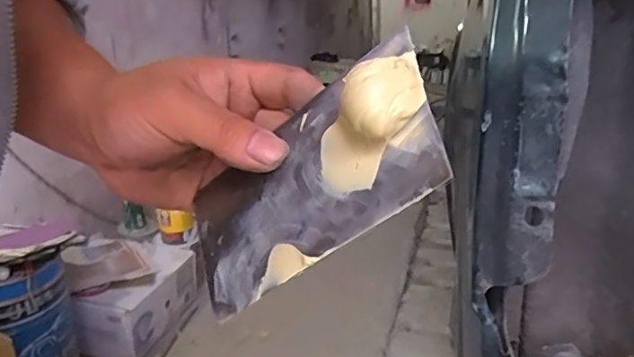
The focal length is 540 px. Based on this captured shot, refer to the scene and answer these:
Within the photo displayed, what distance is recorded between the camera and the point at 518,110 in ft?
0.902

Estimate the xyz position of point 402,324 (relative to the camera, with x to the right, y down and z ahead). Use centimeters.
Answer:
(25.9, 44.0, 162.5)

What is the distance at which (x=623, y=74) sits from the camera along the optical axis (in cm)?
31.5

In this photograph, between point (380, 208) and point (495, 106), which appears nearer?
point (380, 208)

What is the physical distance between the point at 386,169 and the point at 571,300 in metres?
0.233

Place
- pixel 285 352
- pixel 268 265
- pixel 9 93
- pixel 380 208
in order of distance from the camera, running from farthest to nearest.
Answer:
1. pixel 285 352
2. pixel 9 93
3. pixel 268 265
4. pixel 380 208

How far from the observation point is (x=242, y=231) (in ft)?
0.824

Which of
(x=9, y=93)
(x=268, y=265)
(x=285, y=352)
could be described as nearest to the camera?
(x=268, y=265)

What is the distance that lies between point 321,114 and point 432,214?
91.33 inches

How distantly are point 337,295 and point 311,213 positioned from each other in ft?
4.763

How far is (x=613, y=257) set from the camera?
34.4cm

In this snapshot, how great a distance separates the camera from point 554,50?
0.850 feet

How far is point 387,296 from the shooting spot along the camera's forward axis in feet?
5.575

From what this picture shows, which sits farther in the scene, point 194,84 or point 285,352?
point 285,352

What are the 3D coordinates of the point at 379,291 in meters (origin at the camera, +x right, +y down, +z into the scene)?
(0.197, 0.358, 1.696)

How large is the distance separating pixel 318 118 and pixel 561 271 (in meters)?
0.231

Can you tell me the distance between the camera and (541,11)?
10.57 inches

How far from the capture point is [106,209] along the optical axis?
5.876 ft

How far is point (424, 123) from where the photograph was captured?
8.24 inches

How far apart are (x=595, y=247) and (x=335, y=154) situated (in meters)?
0.222

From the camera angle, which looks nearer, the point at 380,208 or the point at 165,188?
the point at 380,208

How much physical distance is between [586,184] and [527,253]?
95 mm

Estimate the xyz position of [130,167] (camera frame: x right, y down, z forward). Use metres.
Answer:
(-0.095, -0.006, 0.276)
